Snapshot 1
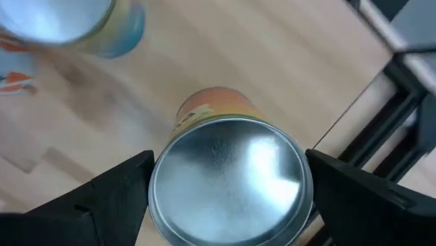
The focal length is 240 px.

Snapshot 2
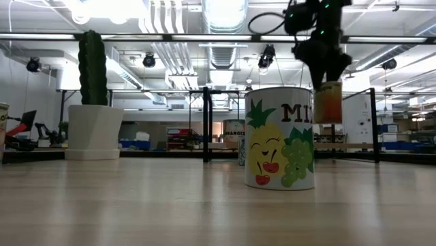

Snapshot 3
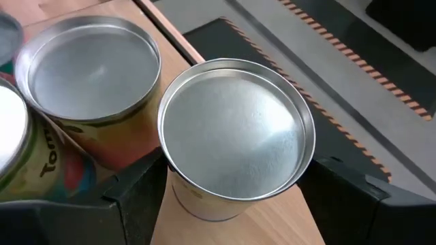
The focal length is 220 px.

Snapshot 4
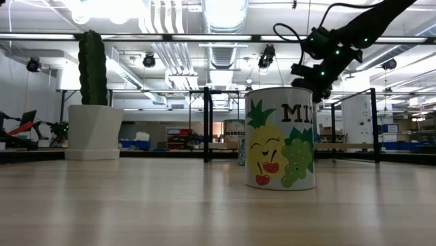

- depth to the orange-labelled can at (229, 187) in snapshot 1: 0.097 m
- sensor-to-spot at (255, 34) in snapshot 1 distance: 0.235 m
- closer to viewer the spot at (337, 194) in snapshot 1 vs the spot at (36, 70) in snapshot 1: the spot at (337, 194) in snapshot 1
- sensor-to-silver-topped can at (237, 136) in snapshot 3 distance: 0.088 m
